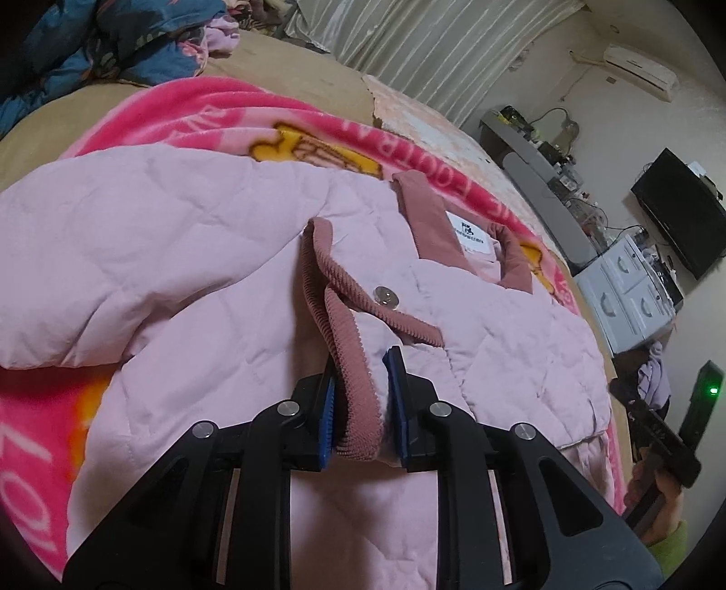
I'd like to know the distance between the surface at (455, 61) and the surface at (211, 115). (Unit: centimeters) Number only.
256.9
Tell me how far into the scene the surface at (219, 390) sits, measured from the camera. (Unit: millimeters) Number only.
108
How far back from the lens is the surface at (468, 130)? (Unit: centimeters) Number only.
236.5
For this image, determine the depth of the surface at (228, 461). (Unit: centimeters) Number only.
6.1
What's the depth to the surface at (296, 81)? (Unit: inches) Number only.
21.7
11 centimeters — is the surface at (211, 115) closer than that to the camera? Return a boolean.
false
